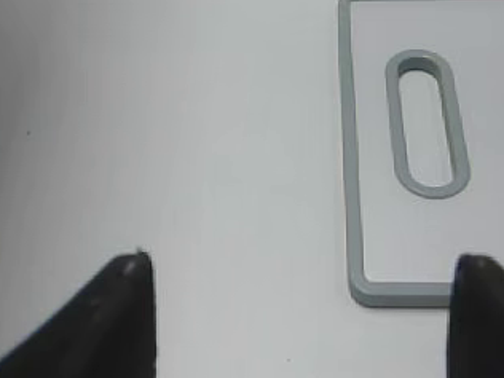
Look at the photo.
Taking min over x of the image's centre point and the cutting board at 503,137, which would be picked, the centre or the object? The centre.
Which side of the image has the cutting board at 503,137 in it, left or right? Right.
